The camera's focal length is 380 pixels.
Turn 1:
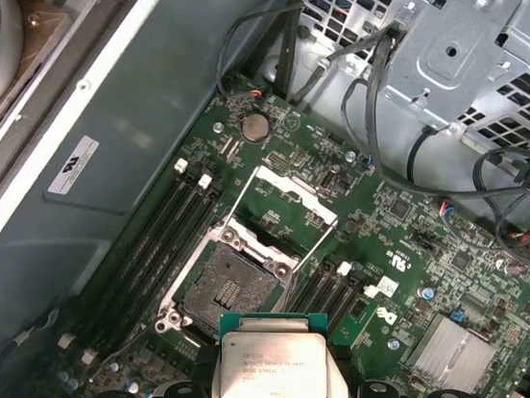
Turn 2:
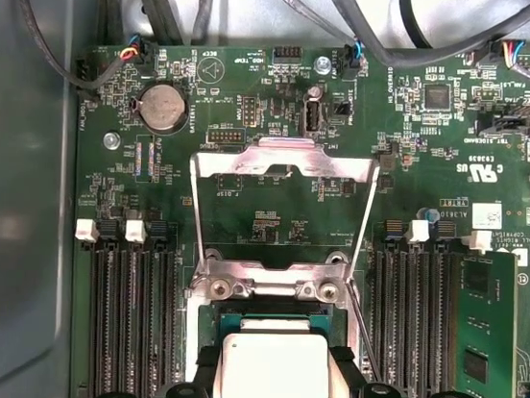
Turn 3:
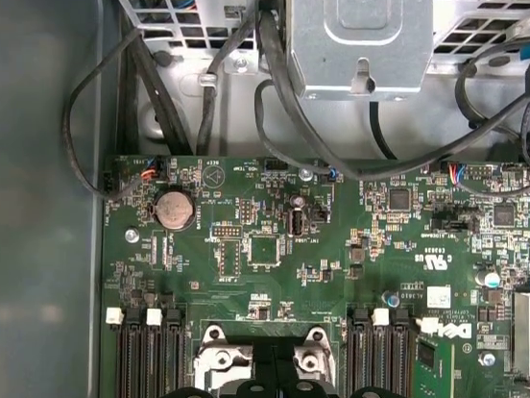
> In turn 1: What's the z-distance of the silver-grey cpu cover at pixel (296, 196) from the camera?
roughly 28.4 centimetres
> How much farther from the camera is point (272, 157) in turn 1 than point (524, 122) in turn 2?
12.2 centimetres
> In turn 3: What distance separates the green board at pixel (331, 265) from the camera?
roughly 20.8 centimetres
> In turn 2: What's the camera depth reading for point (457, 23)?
roughly 19.1 centimetres
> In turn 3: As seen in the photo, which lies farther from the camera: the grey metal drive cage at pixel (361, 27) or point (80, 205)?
point (80, 205)
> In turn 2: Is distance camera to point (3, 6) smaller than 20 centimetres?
yes
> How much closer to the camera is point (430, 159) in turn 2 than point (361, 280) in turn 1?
9.6 centimetres
